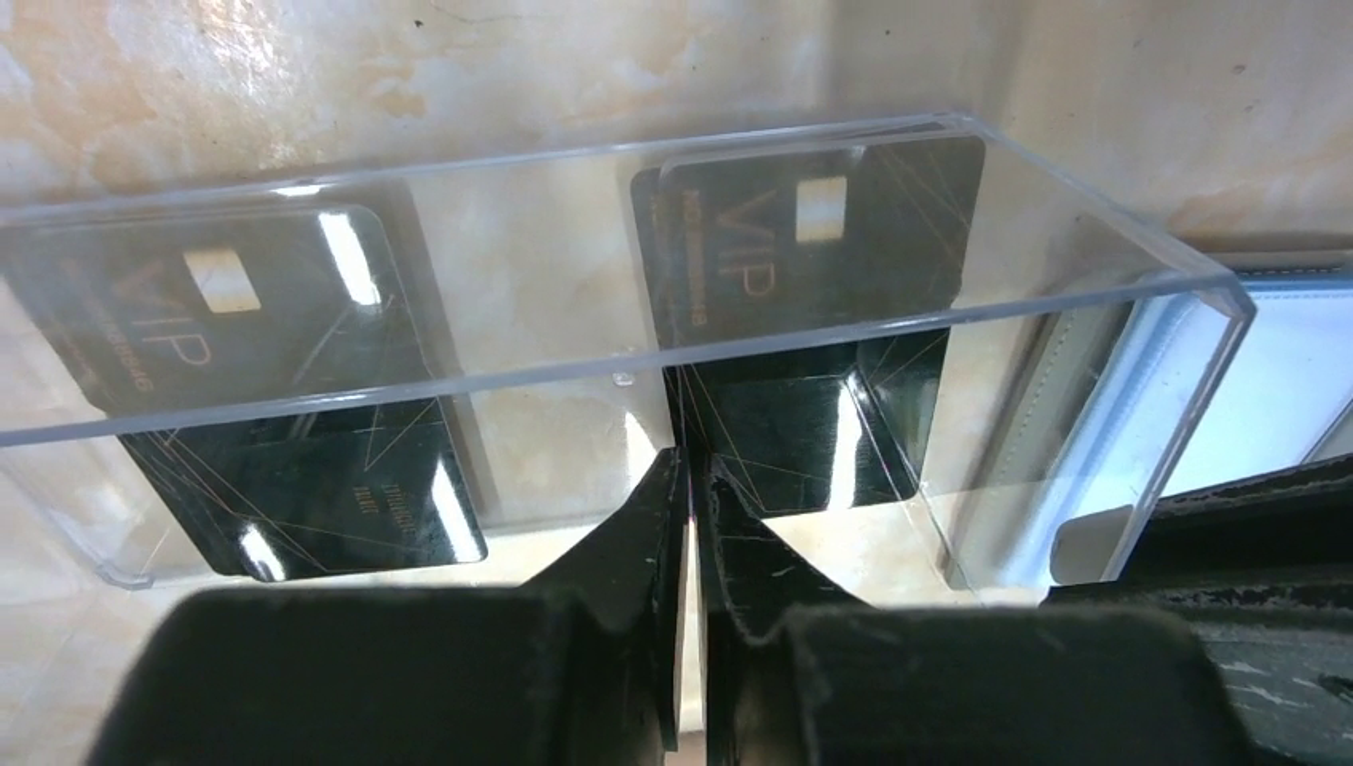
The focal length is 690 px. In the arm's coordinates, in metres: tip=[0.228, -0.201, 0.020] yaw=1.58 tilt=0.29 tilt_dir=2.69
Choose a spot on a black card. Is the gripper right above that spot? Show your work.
Black card: pixel (321, 493)
Where the gripper would land: (681, 438)
Gap right in the image ≈ -0.082 m
Gap up in the image ≈ -0.007 m
Image right, in the arm's axes = (cos(yaw), sin(yaw)) = (cos(1.58), sin(1.58)) = (-0.009, 1.000)
Image up, in the arm's axes = (-sin(yaw), cos(yaw)) = (-1.000, -0.009)
Move = gap right × image right + gap up × image up = -0.082 × (-0.009, 1.000) + (-0.007) × (-1.000, -0.009) = (0.008, -0.082) m
New position = tip + move = (0.228, -0.201) + (0.008, -0.082) = (0.236, -0.283) m
Distance to move = √(0.008² + (-0.082)²) = 0.082 m
Lined up (within 0.02 m)? 0.082 ≥ 0.02, so no
